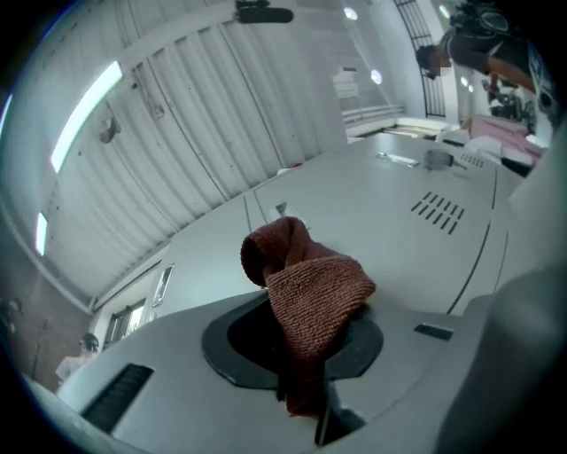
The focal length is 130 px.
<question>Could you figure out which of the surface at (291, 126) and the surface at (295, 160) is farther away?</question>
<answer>the surface at (295, 160)</answer>
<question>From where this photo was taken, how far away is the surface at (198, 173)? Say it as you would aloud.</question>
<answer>one hundred thirteen centimetres</answer>
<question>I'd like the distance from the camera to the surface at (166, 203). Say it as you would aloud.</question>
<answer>one hundred fourteen centimetres</answer>
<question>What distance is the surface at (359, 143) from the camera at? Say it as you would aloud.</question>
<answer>thirty-nine centimetres</answer>
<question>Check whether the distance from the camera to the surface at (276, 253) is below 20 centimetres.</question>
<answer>yes</answer>
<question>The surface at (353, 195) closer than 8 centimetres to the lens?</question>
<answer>no</answer>
